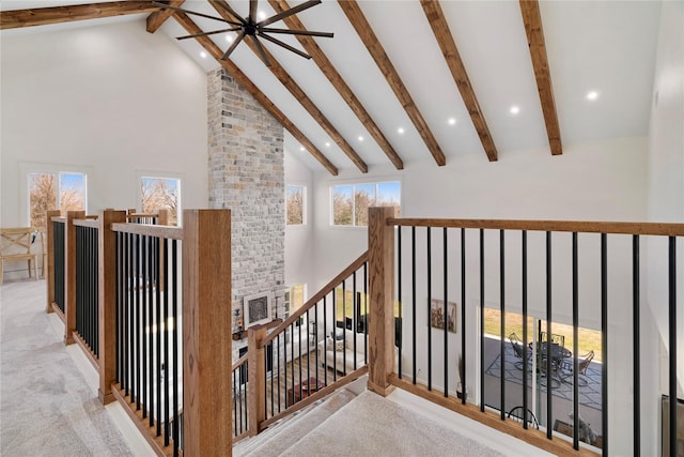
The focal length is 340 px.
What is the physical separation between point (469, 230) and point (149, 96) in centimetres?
646

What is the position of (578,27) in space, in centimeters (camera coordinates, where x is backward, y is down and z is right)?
(-374, -224, 263)

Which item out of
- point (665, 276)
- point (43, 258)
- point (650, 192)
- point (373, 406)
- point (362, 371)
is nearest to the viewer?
point (373, 406)

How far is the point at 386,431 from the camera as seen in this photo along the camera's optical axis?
174 cm

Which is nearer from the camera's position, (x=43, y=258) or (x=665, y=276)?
(x=665, y=276)

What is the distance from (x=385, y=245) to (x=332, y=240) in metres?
6.95

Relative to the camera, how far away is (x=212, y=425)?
3.74 ft

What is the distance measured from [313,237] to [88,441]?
805 cm

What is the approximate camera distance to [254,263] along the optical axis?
726 centimetres

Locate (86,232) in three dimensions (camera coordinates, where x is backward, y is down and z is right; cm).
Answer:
(-235, 3, -179)

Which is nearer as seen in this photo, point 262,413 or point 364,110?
point 262,413

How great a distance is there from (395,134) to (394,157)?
0.65 meters

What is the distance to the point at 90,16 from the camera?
4883 mm

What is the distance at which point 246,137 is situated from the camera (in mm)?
7082

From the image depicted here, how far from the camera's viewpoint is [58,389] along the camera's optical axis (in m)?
2.03

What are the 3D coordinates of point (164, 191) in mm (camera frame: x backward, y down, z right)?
(-6465, -720, -3426)

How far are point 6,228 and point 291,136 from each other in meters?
5.58

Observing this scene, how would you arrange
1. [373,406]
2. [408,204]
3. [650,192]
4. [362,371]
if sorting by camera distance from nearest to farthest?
[373,406] → [362,371] → [650,192] → [408,204]

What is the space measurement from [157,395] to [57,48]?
20.2 feet

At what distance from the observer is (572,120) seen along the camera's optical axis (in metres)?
4.91

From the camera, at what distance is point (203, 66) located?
680cm

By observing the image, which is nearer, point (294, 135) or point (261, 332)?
point (261, 332)

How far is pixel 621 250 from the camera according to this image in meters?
4.87
